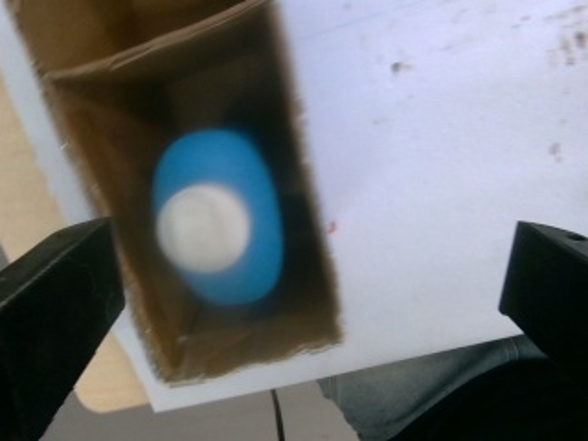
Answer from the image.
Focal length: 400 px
Operator: i need the depth for the bottle @ (219,219)
(Unit: centimetres) Format: JSON
Robot: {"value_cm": 13.6}
Operator: What's the length of the vector from the box @ (157,111) to the bottle @ (219,219) in centimetres? Format: JSON
Robot: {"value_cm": 17.2}
Operator: Out of the box @ (157,111) and pixel (140,219), which one is the farther away? Format: JSON
Robot: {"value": "box @ (157,111)"}
Operator: Say the depth of pixel (162,337). (Unit: centimetres) Format: JSON
Robot: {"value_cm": 20.2}
Operator: Range to pixel (386,304) in centimetres? Format: JSON
Robot: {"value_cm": 36.7}
Operator: depth check: pixel (300,364) vs pixel (113,171), which is farther
Format: JSON
Robot: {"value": "pixel (300,364)"}
Operator: how far is it pixel (140,219) to pixel (228,386)
(Unit: centimetres) Format: JSON
Robot: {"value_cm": 24.9}
Operator: Find the distance between pixel (256,384) and the camera. (Unit: centimetres) Format: JSON
Robot: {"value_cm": 39.1}
